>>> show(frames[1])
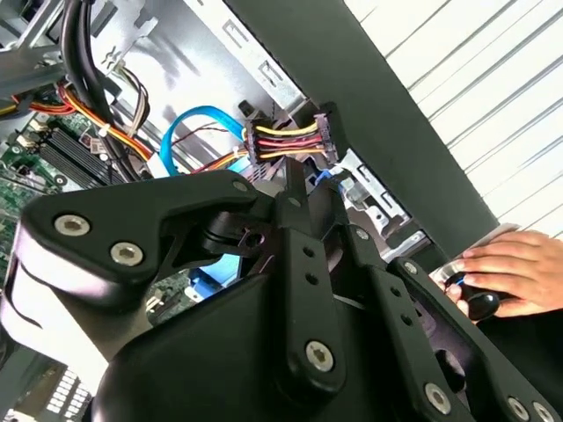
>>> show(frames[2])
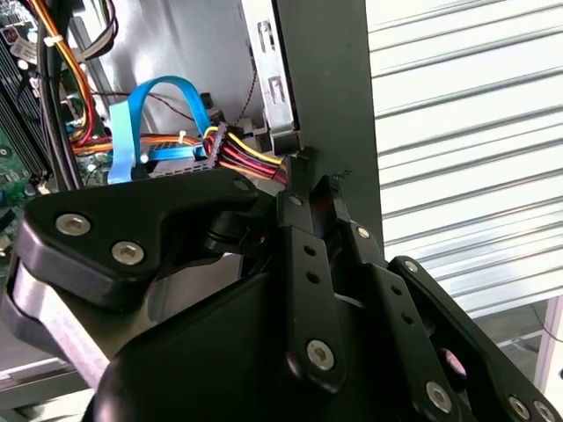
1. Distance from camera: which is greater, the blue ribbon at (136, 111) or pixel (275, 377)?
I'd go with the blue ribbon at (136, 111).
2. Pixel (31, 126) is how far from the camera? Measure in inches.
The camera is 11.1 inches from pixel (31, 126).
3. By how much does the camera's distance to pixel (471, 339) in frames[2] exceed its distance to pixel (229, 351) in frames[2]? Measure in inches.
Approximately 1.1 inches.
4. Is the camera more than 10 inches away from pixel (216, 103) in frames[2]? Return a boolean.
True
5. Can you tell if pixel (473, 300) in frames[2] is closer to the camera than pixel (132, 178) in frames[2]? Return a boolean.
False
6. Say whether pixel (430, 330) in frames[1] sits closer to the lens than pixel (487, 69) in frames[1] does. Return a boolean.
True
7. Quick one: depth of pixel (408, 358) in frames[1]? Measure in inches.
Looks like 2.8 inches.
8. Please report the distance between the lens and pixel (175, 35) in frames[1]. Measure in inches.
Somewhere near 11.7 inches.
